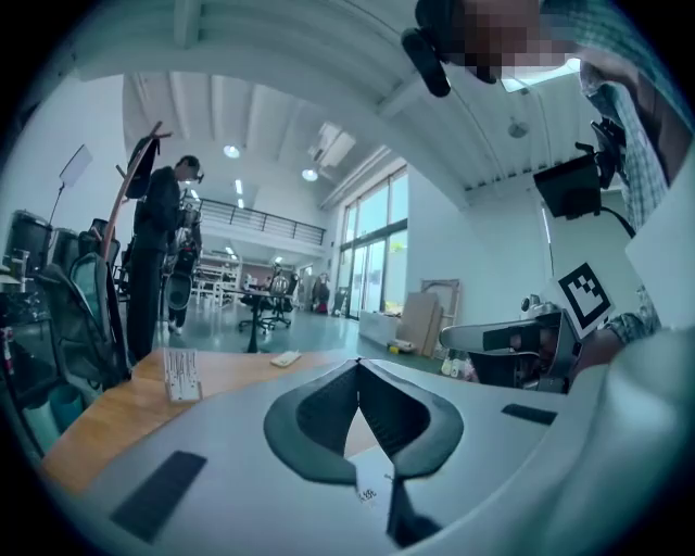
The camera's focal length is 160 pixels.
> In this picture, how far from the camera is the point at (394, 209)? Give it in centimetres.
That's 412.6 centimetres.
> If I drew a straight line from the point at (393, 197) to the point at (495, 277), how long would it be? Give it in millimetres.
About 3351 millimetres, straight-line.
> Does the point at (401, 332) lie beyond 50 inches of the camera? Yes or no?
Yes.
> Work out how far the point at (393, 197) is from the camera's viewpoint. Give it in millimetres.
It's 4223 millimetres away.
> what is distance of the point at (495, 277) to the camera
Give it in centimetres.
Roughly 189.3 centimetres.
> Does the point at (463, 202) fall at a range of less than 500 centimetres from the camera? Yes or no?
Yes.
